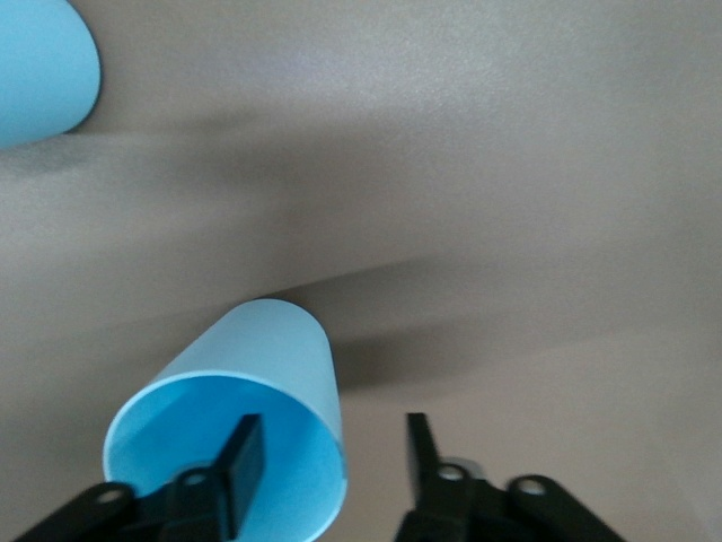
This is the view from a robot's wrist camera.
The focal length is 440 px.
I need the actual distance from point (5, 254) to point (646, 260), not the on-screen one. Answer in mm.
About 301 millimetres
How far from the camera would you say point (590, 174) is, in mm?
About 193 millimetres
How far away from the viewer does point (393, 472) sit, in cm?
About 24.5 centimetres
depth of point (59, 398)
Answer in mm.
About 226 millimetres
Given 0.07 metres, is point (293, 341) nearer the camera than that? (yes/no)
No
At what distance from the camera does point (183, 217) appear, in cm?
About 19.6 centimetres
